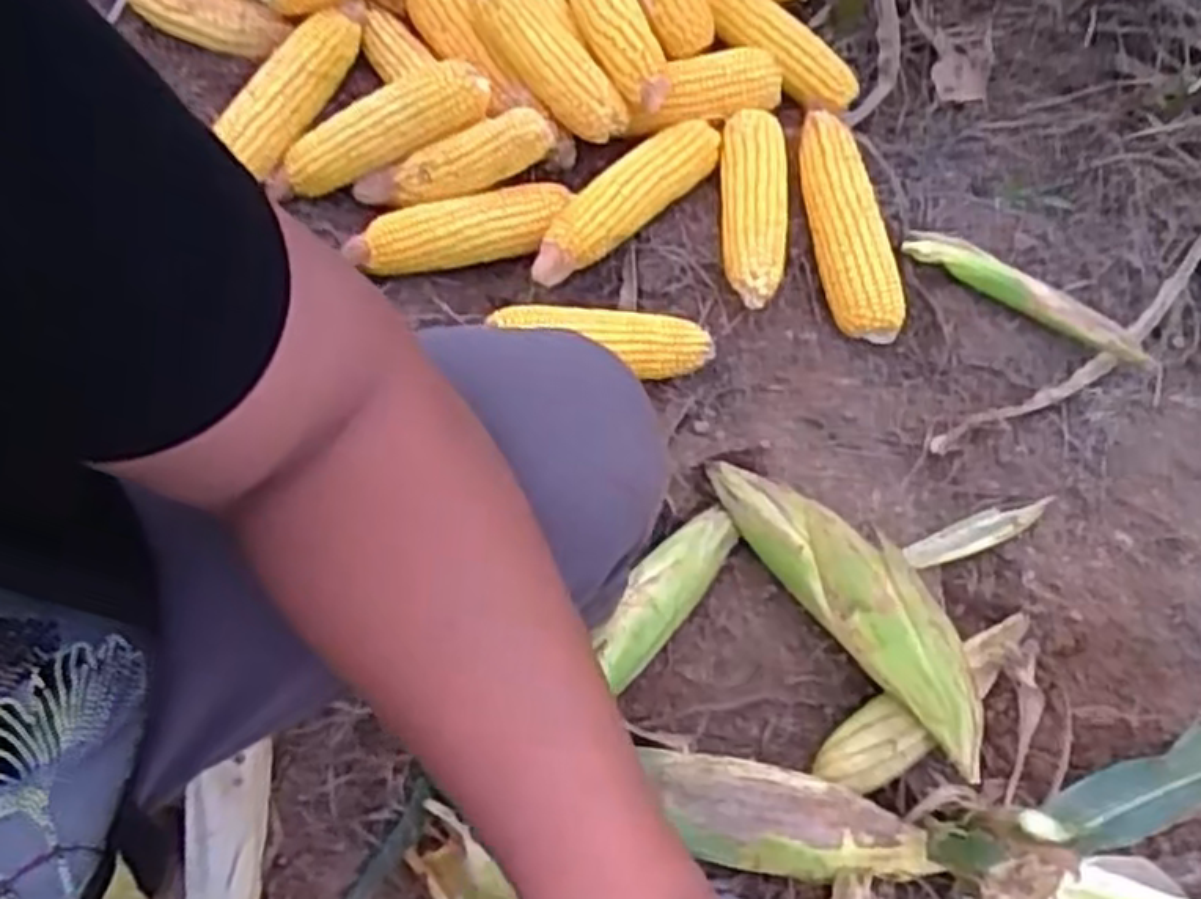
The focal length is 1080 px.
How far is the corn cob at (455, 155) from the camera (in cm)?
92.8
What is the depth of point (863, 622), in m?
0.77
